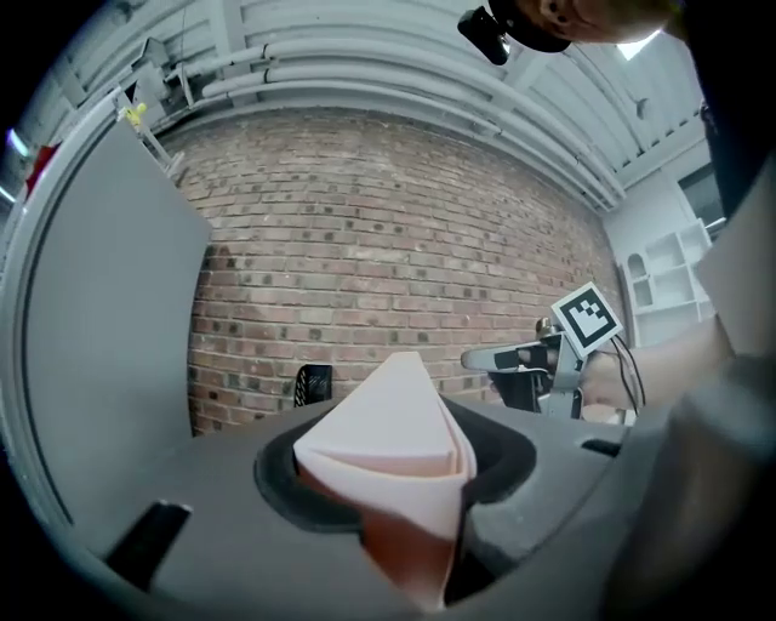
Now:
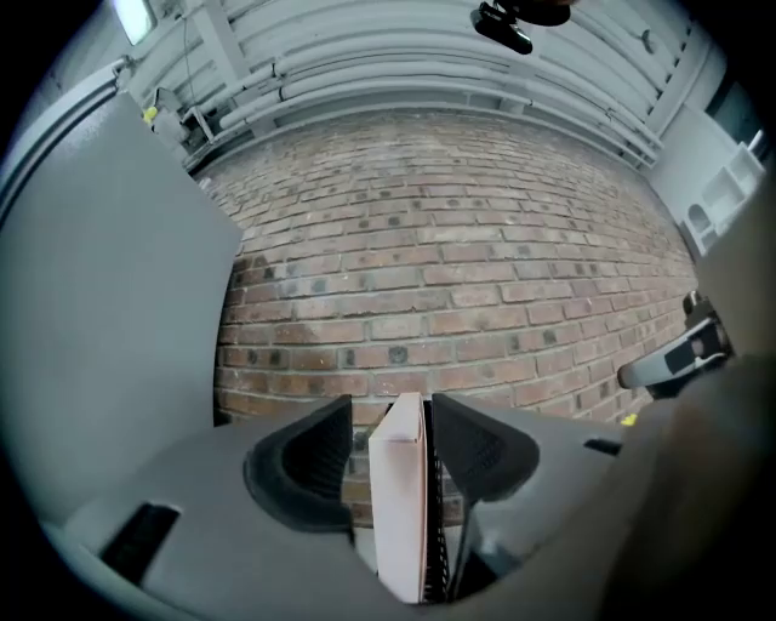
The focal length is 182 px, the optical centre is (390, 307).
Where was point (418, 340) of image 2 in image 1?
[329, 326]
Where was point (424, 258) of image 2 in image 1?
[344, 270]
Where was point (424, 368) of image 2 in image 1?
[331, 344]
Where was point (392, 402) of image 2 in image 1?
[309, 363]
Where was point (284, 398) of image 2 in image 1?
[237, 356]
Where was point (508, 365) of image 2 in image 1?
[387, 351]
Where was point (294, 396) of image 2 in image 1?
[244, 355]
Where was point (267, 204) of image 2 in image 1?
[233, 196]
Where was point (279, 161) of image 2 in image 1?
[249, 150]
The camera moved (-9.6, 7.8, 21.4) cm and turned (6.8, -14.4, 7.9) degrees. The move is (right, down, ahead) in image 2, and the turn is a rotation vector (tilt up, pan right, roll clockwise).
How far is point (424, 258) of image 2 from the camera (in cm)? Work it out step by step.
Same point in image 1: (344, 270)
Lens distortion: small
Corrected for the turn = (344, 270) rotated by (-6.8, 14.4, -7.9) degrees = (388, 296)
Parallax in y = 296 - 258 = 38 px
Pixels from centre = 296 - 307 = -11 px
Depth = (focal length * move down - pixels from centre * move ahead) / parallax = (182 * 7.8 - (-11) * 21.4) / 38 = (1419.6 - (-235.4)) / 38 = 1655 / 38 = 43.6 cm
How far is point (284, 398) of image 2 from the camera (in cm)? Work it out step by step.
Same point in image 1: (237, 356)
Lens distortion: too large to triangulate
Estimated depth ~ 35.6 cm
